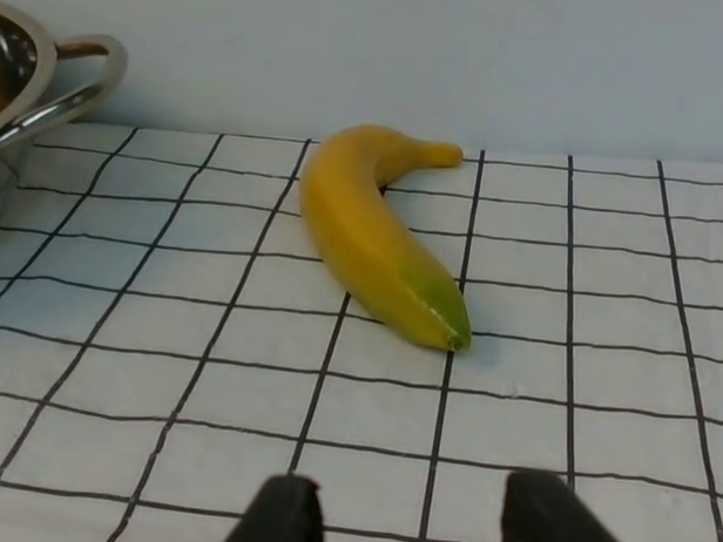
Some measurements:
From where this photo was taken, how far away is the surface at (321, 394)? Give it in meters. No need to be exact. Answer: Looks like 0.40 m.
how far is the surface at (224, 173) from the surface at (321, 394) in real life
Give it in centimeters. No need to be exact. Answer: ~19 cm
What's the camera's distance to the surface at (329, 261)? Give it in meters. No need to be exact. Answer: Looks like 0.46 m.
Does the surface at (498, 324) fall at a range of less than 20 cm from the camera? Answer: Nope
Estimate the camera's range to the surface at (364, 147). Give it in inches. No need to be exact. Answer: Roughly 20 in.
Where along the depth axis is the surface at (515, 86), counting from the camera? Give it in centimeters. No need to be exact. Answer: I'd estimate 56 cm.
